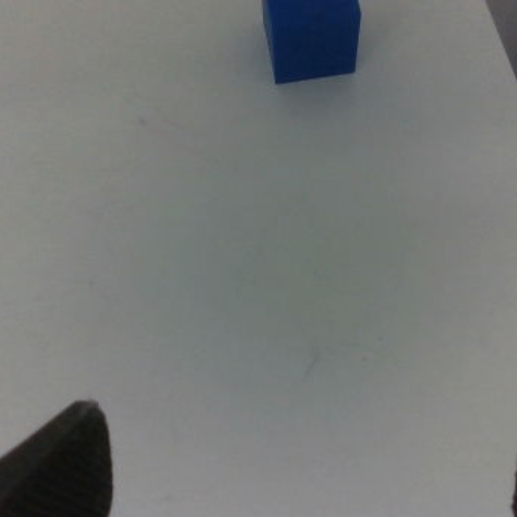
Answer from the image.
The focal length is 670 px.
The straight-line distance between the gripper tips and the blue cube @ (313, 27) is 32 cm.
